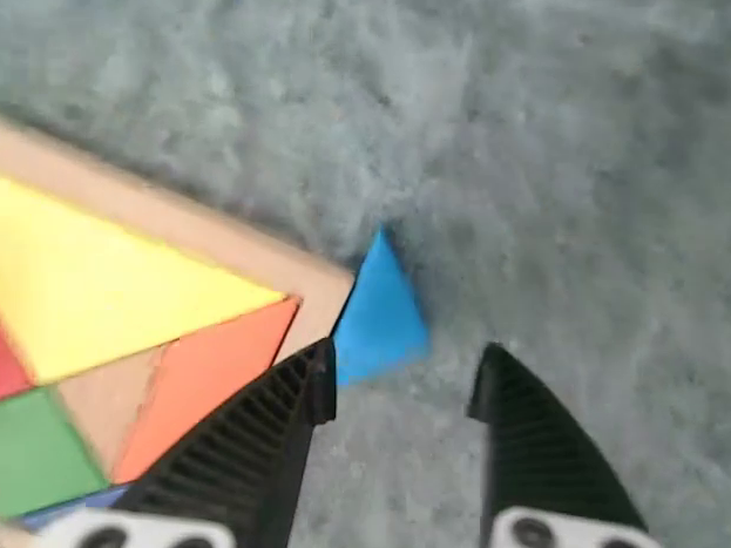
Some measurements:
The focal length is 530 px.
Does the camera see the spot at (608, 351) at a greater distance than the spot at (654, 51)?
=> yep
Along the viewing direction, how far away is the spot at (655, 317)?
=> 0.14 m
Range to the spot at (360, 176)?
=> 0.13 m
